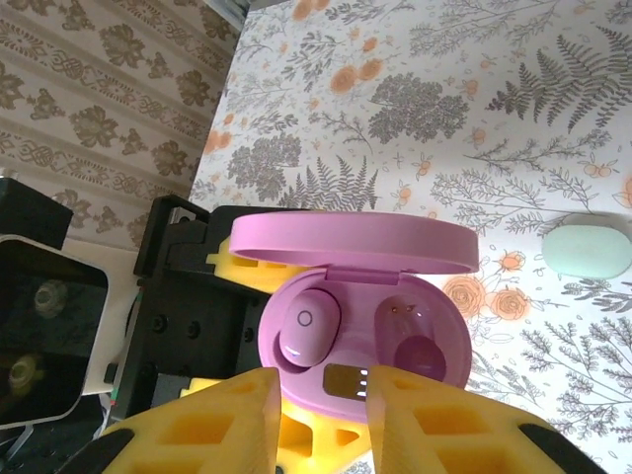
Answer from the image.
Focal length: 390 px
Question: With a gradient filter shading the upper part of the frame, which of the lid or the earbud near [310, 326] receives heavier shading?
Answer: the lid

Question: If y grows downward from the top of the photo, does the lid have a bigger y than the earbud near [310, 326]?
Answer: no

